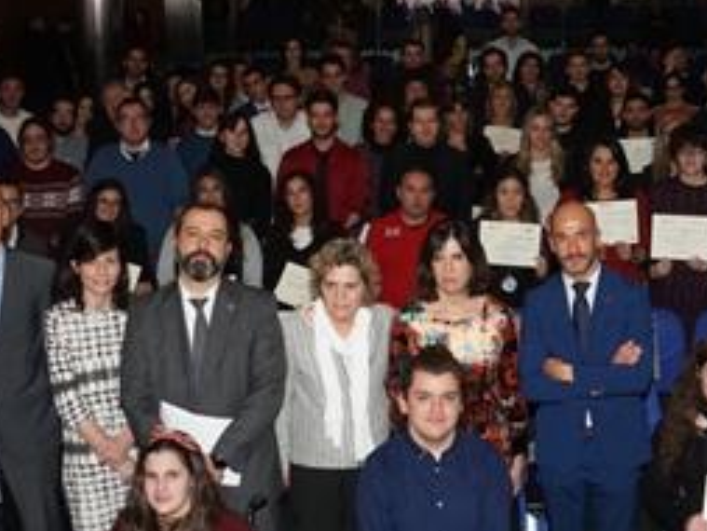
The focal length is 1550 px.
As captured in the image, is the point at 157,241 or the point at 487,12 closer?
the point at 157,241

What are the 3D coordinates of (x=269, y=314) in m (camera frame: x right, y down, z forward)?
(-0.30, 0.18, 5.68)

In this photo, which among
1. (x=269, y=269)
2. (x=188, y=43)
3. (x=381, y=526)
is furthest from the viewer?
(x=188, y=43)

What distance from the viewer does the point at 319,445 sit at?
582 cm

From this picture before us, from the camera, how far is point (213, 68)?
13.2 metres

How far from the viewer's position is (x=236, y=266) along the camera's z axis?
270 inches

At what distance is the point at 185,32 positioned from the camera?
910 inches

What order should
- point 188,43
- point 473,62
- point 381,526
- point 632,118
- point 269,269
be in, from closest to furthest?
point 381,526, point 269,269, point 632,118, point 473,62, point 188,43

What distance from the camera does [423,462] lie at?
523 cm

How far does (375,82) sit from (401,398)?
788 centimetres

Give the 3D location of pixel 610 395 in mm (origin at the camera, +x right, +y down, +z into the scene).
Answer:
(975, 494, 5813)

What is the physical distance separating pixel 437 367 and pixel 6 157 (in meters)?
5.31

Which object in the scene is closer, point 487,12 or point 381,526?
point 381,526

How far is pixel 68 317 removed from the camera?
5759 millimetres

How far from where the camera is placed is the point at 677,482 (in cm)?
559

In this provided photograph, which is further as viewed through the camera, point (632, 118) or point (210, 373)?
point (632, 118)

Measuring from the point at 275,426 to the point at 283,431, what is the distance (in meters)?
0.08

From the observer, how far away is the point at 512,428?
5.81 m

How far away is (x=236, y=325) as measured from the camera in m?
5.63

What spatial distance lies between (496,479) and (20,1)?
18730mm

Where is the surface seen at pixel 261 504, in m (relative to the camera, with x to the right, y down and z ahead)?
(-0.33, 0.87, 5.71)

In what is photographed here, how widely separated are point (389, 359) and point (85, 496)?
47.9 inches

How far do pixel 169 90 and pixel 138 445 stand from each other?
28.5 ft
